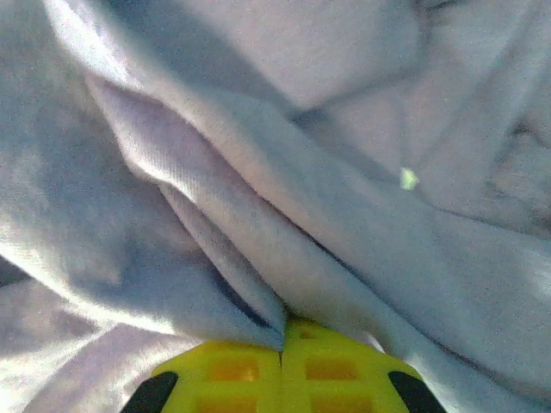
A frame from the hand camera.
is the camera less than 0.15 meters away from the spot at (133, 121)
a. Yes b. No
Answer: a
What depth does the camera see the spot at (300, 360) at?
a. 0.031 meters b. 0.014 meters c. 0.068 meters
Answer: c
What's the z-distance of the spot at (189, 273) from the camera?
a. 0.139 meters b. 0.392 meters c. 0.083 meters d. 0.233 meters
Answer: c
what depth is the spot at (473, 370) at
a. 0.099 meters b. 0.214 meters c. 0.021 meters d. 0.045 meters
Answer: a
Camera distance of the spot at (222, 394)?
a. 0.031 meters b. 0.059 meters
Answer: b
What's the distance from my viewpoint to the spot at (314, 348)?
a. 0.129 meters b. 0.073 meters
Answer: b
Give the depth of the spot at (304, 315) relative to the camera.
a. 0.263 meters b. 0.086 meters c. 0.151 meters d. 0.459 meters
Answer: b
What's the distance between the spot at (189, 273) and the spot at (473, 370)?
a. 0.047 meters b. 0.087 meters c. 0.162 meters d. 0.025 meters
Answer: b
